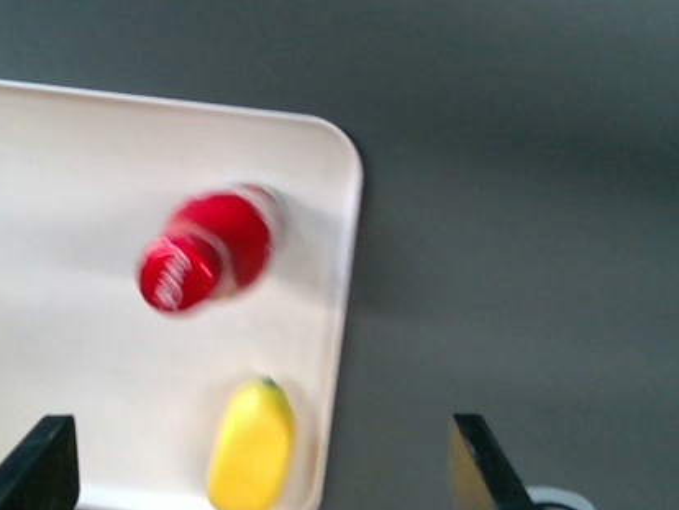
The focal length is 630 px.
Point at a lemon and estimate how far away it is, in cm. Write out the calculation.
Position in the image: (258, 428)
Edge pixels: (216, 438), (291, 458)
Apparent size = √((291 − 216)² + (458 − 438)²) = 78 px
Physical size ≈ 4.6 cm
Distance = focal length × physical size / apparent size = 630 × 4.6 / 78 = 37.2 cm
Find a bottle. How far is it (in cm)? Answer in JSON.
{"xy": [214, 248], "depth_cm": 24.1}
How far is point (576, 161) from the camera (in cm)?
39.4
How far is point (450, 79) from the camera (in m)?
0.39
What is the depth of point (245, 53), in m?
0.40
